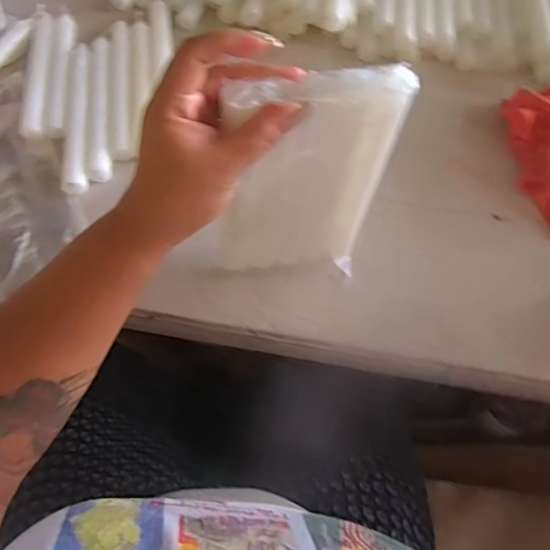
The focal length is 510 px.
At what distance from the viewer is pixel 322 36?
0.583m

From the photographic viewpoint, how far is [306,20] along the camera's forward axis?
1.804ft

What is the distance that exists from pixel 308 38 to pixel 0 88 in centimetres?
35.7

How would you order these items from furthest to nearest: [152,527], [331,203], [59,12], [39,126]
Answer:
[59,12], [39,126], [331,203], [152,527]

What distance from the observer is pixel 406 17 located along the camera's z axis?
556 mm

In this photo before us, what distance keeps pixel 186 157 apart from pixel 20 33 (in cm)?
42.9

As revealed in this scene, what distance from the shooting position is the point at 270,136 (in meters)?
0.276

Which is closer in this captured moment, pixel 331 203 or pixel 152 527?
pixel 152 527

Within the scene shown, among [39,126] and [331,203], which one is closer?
[331,203]

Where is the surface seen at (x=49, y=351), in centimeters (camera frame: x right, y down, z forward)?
(-13.3, 4.2, 29.6)

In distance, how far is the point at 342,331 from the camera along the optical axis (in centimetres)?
43.8

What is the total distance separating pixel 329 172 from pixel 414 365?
0.614 ft

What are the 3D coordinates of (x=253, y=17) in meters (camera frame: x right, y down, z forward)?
(-0.027, -0.309, 0.567)

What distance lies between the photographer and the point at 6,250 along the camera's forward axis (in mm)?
423

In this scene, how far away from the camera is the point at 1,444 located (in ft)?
0.980

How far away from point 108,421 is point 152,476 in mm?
77

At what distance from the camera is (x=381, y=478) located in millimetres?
518

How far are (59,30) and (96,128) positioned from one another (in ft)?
0.556

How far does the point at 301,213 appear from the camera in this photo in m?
0.382

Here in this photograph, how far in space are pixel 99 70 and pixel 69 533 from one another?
0.441 metres

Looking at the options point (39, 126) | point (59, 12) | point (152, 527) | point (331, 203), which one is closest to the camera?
point (152, 527)

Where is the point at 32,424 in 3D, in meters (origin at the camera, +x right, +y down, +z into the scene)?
(-0.145, 0.085, 0.306)

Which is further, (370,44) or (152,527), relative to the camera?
(370,44)
